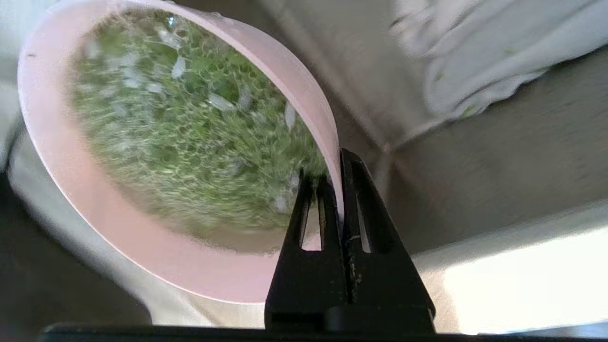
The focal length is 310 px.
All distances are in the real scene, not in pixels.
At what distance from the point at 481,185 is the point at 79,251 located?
18.62 inches

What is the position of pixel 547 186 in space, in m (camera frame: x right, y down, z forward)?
(0.198, 0.013, 0.246)

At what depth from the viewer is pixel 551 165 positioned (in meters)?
0.255

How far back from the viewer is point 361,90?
1.326 feet

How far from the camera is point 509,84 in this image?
1.091 feet

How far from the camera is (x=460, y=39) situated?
12.38 inches

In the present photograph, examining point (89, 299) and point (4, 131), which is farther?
point (89, 299)

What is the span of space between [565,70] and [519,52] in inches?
1.91

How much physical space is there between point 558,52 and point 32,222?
1.994 feet

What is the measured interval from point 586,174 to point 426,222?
132mm

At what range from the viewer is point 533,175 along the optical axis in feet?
0.855

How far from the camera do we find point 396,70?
378 millimetres

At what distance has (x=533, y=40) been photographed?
309mm

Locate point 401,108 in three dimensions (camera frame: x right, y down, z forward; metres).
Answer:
(0.127, -0.085, 0.404)

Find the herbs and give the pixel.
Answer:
(190, 128)

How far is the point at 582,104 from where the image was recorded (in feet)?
0.894

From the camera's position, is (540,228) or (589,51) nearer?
(540,228)

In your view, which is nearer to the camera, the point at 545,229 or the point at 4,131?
the point at 545,229
